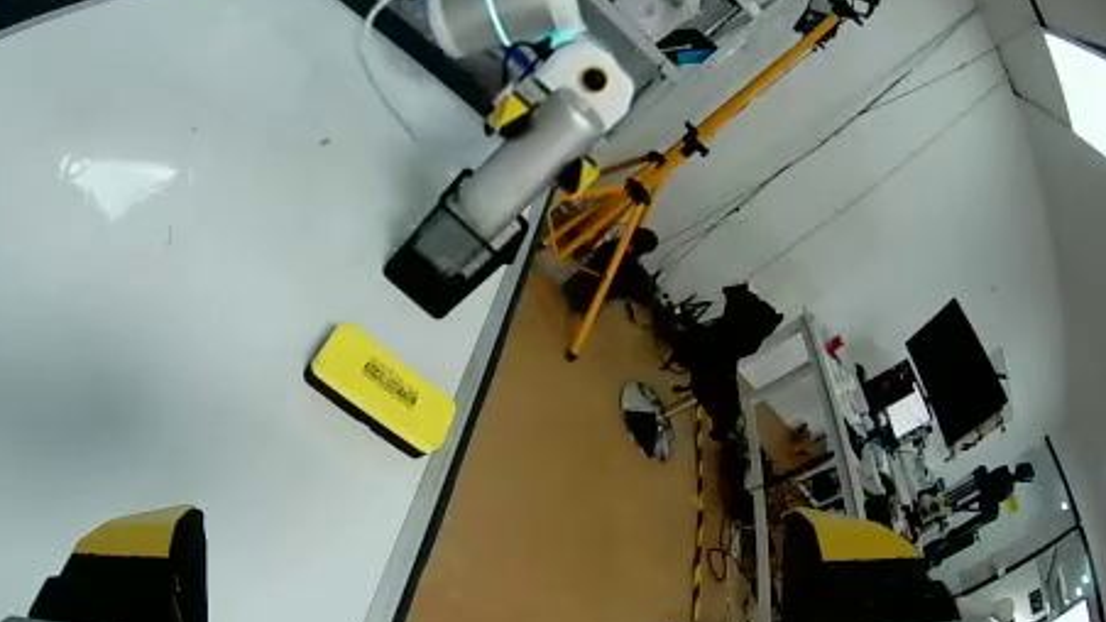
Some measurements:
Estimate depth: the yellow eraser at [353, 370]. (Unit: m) Around 0.348 m.
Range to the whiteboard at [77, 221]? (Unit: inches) I'd say 10.8 in.
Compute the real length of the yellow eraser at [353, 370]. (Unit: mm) That's around 109 mm.
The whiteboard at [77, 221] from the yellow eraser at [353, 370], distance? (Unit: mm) 235 mm or so.
